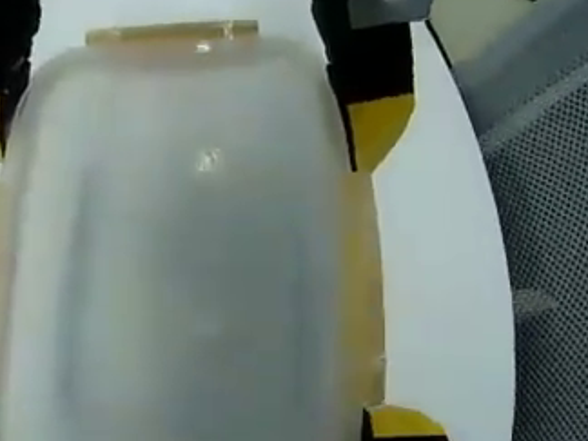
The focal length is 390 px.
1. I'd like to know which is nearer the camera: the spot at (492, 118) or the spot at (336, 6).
The spot at (336, 6).
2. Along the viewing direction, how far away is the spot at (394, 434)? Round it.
9 cm.
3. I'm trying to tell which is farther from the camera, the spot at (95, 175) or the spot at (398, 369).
The spot at (398, 369).
